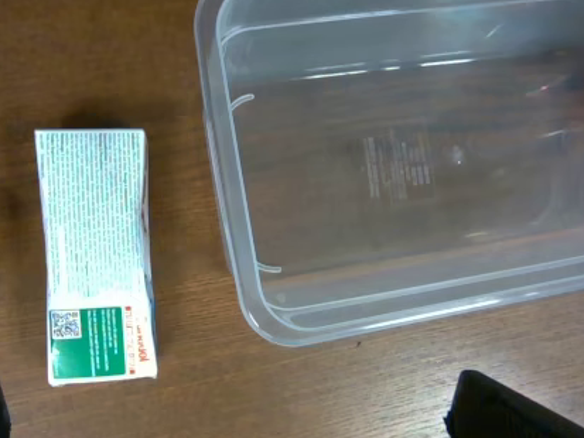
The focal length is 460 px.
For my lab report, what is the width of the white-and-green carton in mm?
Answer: 46
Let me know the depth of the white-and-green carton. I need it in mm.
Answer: 214
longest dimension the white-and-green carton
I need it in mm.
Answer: 118
